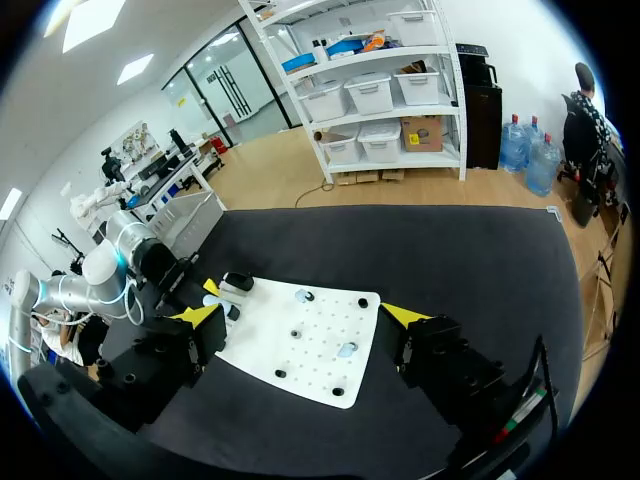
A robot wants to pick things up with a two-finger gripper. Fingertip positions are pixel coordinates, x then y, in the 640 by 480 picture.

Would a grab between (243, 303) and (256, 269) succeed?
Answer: Yes

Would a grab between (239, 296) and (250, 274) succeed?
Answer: Yes

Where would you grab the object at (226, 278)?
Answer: [[238, 300], [249, 270]]

